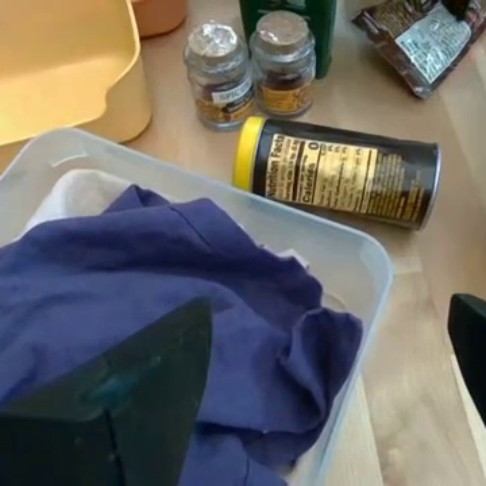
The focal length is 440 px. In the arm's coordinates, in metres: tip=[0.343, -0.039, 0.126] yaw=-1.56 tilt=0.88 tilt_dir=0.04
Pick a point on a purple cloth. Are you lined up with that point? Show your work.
Purple cloth: pixel (128, 282)
Spot straight below the gripper: (319, 387)
Offset right in the picture ≈ -0.078 m
Offset up in the picture ≈ 0.038 m
Picture right, in the arm's axes = (cos(yaw), sin(yaw)) = (cos(-1.56), sin(-1.56)) = (0.011, -1.000)
Picture up, in the arm's axes = (-sin(yaw), cos(yaw)) = (1.000, 0.011)
Move = offset right × picture right + offset up × picture up = -0.078 × (0.011, -1.000) + 0.038 × (1.000, 0.011) = (0.037, 0.078) m
New position = tip + move = (0.343, -0.039) + (0.037, 0.078) = (0.380, 0.039) m
Distance to move = √(0.037² + 0.078²) = 0.086 m
Lined up (within 0.02 m)? 0.086 ≥ 0.02, so no
